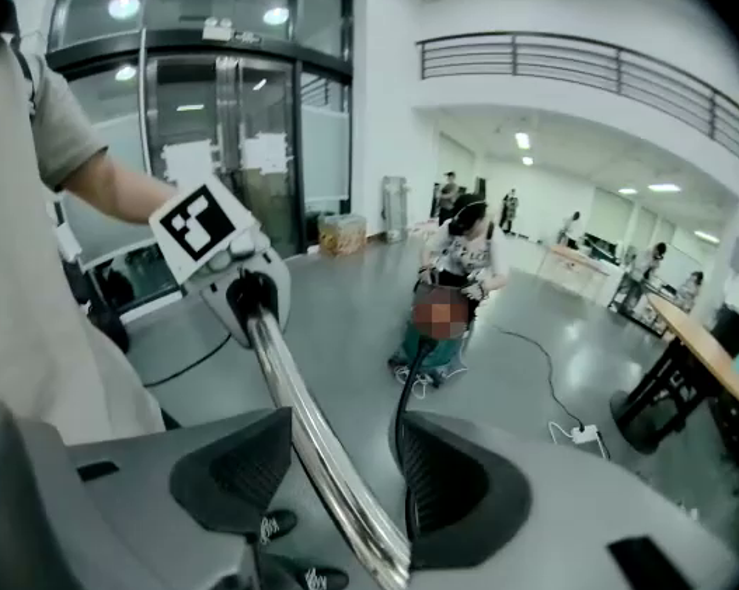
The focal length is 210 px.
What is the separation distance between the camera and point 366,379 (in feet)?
3.98

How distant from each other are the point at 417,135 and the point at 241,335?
470.1 centimetres

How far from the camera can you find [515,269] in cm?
319.8

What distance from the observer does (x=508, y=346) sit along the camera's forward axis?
5.055 feet

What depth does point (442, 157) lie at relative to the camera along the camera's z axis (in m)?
4.65

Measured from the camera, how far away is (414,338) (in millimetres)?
1202

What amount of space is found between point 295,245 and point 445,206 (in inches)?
157.47

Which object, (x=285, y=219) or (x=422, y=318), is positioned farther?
(x=285, y=219)

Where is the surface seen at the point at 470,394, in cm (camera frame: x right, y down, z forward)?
(61.4, 57.9, 114.1)

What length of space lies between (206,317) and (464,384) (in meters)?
2.15

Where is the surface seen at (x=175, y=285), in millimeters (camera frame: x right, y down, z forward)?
(-2124, -145, 1787)

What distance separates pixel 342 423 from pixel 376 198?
334.0 centimetres

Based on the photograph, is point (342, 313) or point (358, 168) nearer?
point (342, 313)

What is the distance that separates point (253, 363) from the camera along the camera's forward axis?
4.034ft

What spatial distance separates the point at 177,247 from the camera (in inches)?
5.74

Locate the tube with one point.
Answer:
[320,442]

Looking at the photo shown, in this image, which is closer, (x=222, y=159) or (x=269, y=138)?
(x=222, y=159)

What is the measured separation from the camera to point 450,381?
1.23 meters
